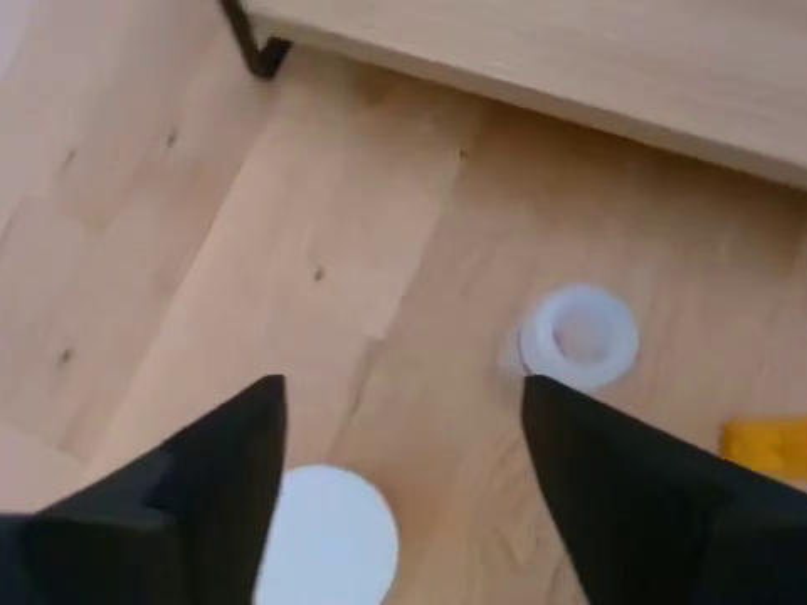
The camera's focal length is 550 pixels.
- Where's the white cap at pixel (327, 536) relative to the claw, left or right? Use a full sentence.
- Compared with the jaws, the white cap at pixel (327, 536) is off to the left.
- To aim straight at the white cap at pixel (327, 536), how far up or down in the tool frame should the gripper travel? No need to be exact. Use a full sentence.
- Seen from the wrist camera, the white cap at pixel (327, 536) sits off the gripper axis vertically, at 6 centimeters down.
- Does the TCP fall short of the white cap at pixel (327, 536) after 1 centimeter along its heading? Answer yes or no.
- yes
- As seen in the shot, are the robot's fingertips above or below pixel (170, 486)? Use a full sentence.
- The robot's fingertips appear above pixel (170, 486) in the shot.
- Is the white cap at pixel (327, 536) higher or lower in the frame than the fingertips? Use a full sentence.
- In the frame, the white cap at pixel (327, 536) appears lower than the fingertips.
